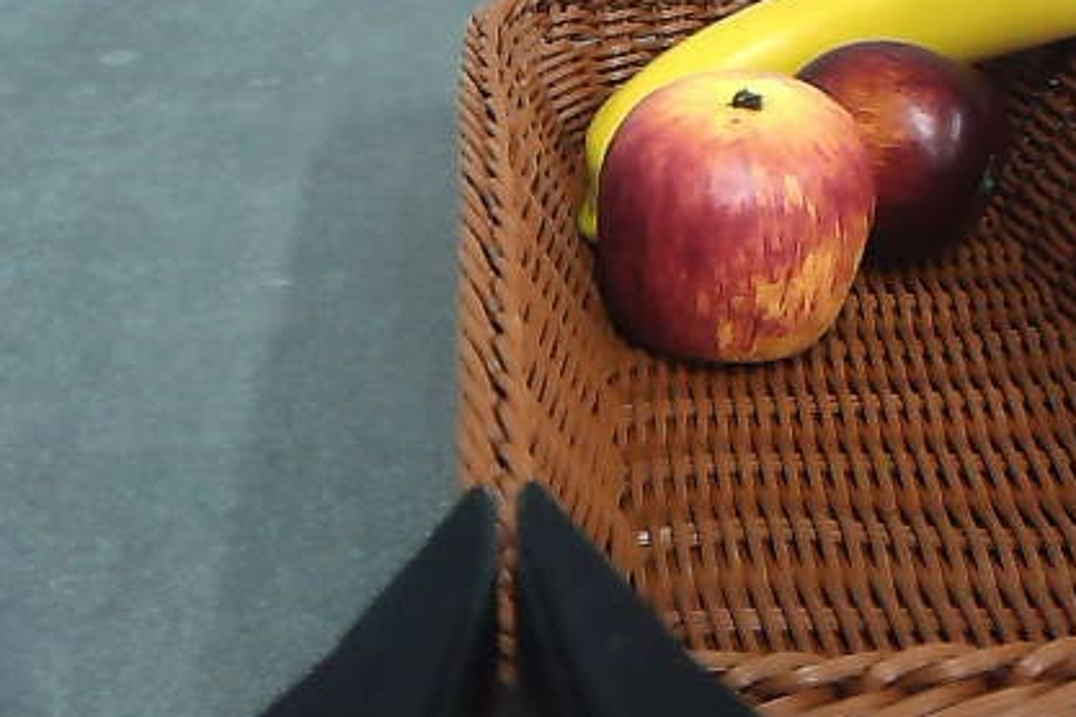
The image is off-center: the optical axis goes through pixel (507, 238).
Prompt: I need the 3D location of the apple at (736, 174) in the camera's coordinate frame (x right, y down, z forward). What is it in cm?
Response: 5.4, -1.5, 27.6

